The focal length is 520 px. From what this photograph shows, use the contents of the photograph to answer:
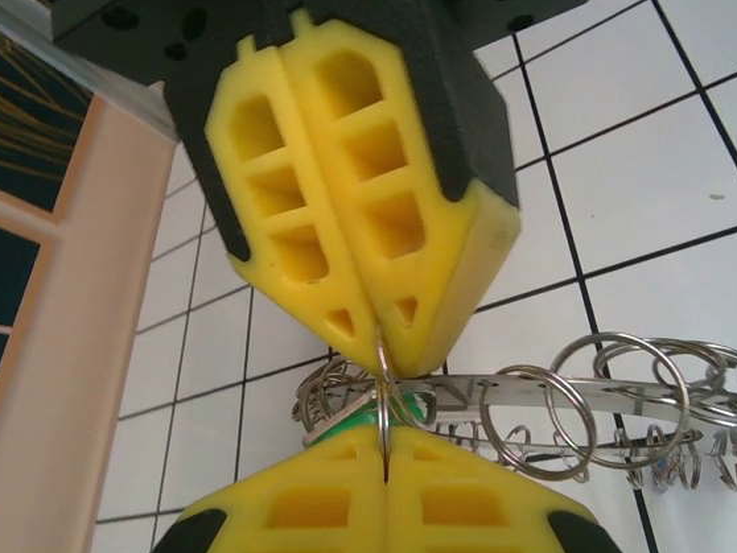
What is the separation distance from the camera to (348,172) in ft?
0.291

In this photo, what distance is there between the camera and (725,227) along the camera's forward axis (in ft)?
0.916

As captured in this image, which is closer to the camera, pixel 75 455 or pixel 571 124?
pixel 571 124

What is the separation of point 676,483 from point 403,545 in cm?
25.1

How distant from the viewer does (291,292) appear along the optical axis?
3.88 inches

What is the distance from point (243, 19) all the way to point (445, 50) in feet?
0.121

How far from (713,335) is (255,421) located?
33.8cm

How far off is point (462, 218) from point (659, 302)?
0.252 m

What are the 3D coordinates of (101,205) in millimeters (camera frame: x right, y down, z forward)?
(-349, -93, 684)

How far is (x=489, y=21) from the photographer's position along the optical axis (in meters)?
0.122

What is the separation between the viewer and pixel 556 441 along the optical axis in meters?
0.276

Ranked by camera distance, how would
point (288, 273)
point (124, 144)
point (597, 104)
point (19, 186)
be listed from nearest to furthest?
point (288, 273) → point (597, 104) → point (19, 186) → point (124, 144)

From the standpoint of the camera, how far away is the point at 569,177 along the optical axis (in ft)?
1.147

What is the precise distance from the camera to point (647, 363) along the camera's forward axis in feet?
0.912

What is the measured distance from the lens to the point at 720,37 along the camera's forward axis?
1.057 ft

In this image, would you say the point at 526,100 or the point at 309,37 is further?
the point at 526,100

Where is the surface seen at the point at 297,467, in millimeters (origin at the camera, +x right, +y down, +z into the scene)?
(-10, 28, 77)
